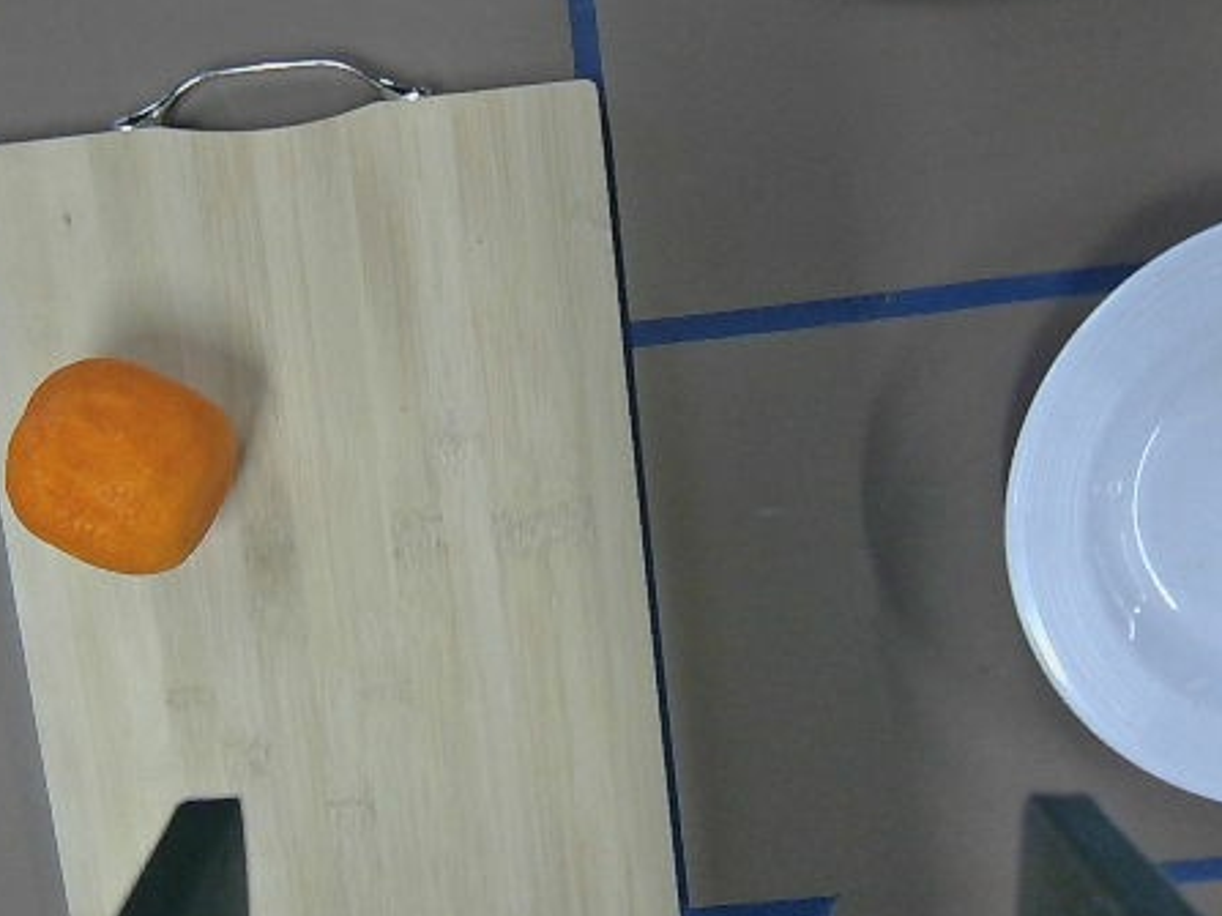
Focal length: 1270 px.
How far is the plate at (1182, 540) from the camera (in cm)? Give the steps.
True span: about 19.5 cm
Edge pixels: (1183, 244), (1183, 786)
Span in pixels = 786 - 244 = 542 px
Distance from the camera = focal length * true span / span in pixels = 1270 * 19.5 / 542 = 45.7 cm
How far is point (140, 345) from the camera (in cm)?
47.5
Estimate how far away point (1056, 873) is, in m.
0.137
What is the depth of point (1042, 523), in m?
0.448
